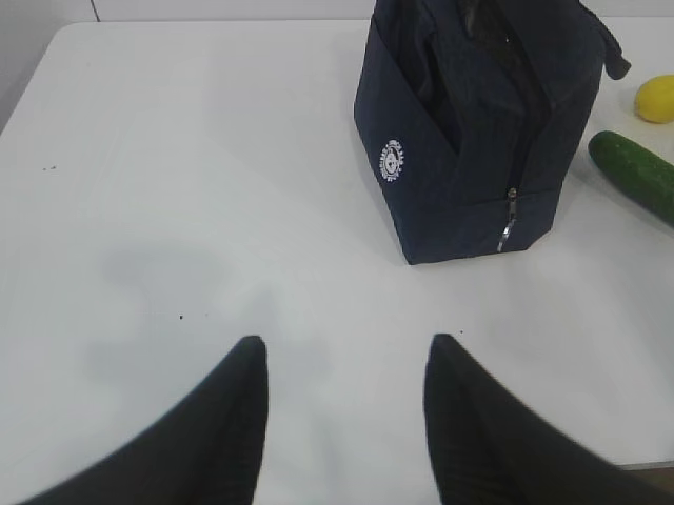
Roughly how far is the bag seen at (473, 137) from the surface at (268, 469) in the actual scene, in mm? Answer "n/a" if you can't see it.
I'd say 234 mm.

depth from camera for the surface at (665, 453)
I need it in mm.
Depth: 312 mm.

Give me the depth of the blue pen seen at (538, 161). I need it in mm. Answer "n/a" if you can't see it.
n/a

